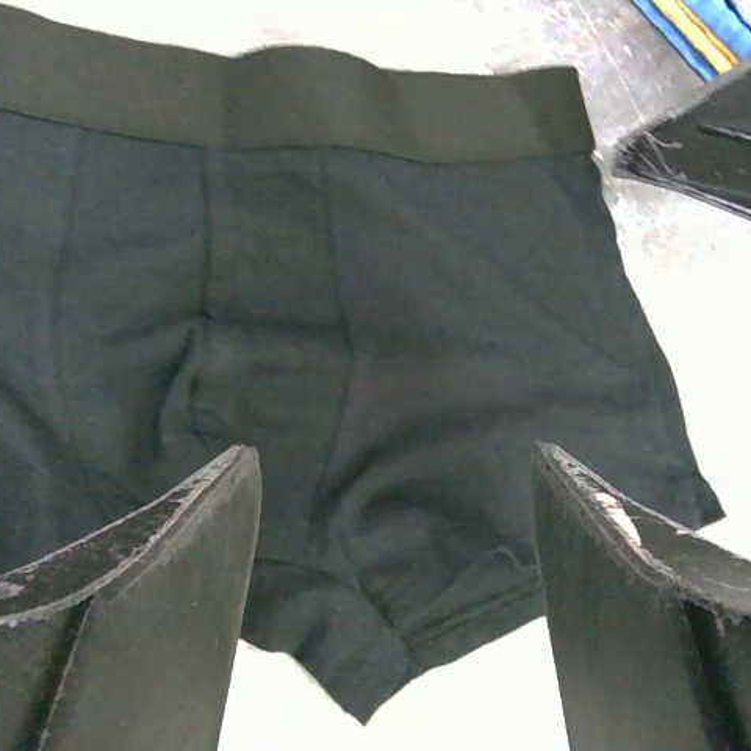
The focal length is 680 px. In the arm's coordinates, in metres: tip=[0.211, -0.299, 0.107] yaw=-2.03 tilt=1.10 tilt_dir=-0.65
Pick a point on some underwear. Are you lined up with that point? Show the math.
Underwear: at (111, 254)
Where the gripper would land if lowered vertically: (304, 477)
Gap right in the picture: about -0.067 m
Gap up in the picture: about 0.073 m
Picture right, in the arm's axes = (cos(yaw), sin(yaw)) = (cos(-2.03), sin(-2.03)) = (-0.443, -0.896)
Picture up, in the arm's axes = (-sin(yaw), cos(yaw)) = (0.896, -0.443)
Move = gap right * picture right + gap up * picture up = -0.067 * (-0.443, -0.896) + 0.073 * (0.896, -0.443) = (0.095, 0.028) m
Target = tip + move = (0.211, -0.299) + (0.095, 0.028) = (0.306, -0.271) m
Distance to move = sqrt(0.095^2 + 0.028^2) = 0.099 m
Lined up (within 0.02 m)? 0.099 >= 0.02, so no
